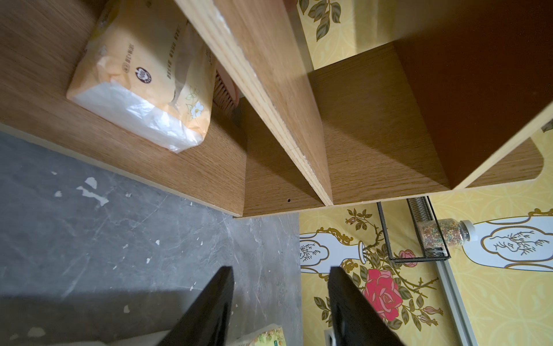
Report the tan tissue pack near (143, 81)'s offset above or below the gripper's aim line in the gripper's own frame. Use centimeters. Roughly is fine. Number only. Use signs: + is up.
8
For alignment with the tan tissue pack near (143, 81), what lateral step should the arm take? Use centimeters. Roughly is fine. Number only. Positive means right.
-10
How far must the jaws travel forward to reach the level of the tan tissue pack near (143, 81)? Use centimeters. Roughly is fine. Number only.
10
